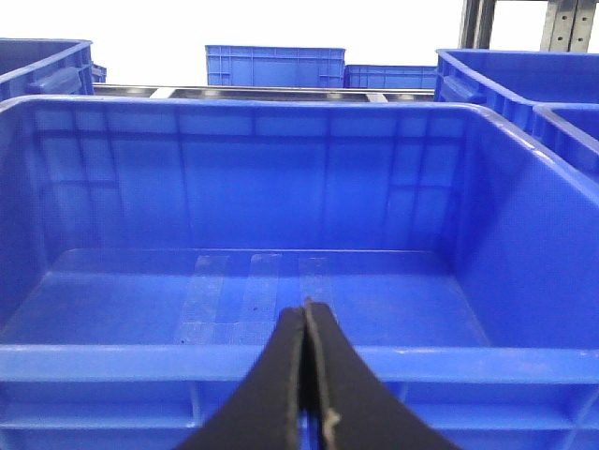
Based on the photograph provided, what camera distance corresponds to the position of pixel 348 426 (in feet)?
0.216

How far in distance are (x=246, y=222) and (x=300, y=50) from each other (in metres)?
1.089

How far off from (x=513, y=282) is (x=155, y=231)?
33.2cm

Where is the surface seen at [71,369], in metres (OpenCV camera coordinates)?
(-0.074, 0.051, 0.153)

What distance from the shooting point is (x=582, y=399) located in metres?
0.166

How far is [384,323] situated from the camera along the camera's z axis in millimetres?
401

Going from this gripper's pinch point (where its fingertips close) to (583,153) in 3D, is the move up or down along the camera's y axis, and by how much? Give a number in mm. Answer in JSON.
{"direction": "up", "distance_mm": 79}

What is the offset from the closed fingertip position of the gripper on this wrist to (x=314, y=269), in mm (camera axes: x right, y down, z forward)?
(16, 23, 347)

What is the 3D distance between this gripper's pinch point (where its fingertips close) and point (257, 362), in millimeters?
32

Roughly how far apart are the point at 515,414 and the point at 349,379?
0.406 ft

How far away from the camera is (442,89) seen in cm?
68.4

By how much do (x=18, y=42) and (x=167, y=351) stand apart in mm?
716

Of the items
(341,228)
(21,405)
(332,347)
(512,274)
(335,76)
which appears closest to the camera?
(332,347)

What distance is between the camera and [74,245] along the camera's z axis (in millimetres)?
476

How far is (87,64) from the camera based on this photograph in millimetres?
690

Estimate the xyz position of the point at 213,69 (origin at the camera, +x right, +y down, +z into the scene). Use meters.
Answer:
(-0.250, -0.437, 1.399)

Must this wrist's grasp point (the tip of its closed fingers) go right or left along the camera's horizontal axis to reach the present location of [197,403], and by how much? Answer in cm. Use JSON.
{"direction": "left", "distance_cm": 3.7}

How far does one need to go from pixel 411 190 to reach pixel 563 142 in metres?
0.135

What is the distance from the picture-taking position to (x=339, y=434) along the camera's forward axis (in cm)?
6.4

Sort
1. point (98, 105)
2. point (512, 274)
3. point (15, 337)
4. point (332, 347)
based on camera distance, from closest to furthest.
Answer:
1. point (332, 347)
2. point (512, 274)
3. point (15, 337)
4. point (98, 105)

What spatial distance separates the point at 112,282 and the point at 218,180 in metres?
0.138

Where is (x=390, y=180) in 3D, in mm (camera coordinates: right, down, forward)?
(93, -33, 453)

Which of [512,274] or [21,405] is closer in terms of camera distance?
[21,405]

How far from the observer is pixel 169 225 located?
0.470m

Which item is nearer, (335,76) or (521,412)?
(521,412)

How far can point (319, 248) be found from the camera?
48.8 cm

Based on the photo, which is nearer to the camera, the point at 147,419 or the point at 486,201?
the point at 147,419
